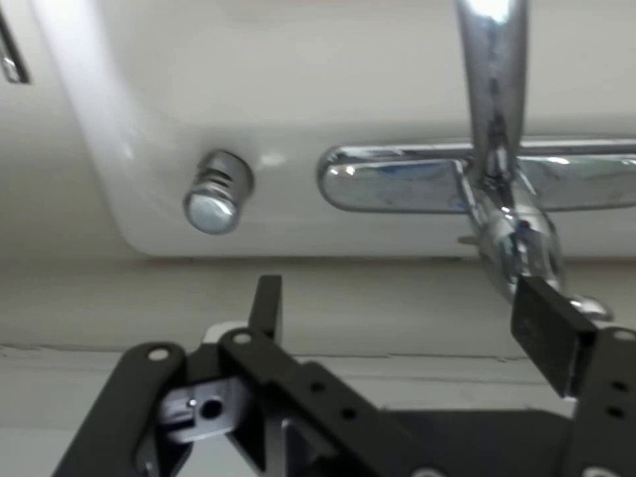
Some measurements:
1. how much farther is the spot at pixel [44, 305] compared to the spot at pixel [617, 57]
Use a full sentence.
Measured from the camera, the spot at pixel [44, 305] sits behind the spot at pixel [617, 57] by 12.1 cm.
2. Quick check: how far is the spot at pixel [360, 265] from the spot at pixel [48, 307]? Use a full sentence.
The segment joining the spot at pixel [360, 265] and the spot at pixel [48, 307] has a length of 29.3 cm.
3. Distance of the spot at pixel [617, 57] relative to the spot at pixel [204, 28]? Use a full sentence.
As the crow flies, the spot at pixel [204, 28] to the spot at pixel [617, 57] is 28.0 cm.
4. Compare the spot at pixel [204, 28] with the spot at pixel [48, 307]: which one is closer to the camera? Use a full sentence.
Between the spot at pixel [204, 28] and the spot at pixel [48, 307], the one closer to the camera is the spot at pixel [204, 28].
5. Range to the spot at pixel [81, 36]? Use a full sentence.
The scene depth at the spot at pixel [81, 36] is 33.9 cm.
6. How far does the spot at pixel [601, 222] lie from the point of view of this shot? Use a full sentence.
In camera coordinates, the spot at pixel [601, 222] has a depth of 39.1 cm.
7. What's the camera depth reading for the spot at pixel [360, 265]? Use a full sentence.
Seen from the camera, the spot at pixel [360, 265] lies at a depth of 43.7 cm.
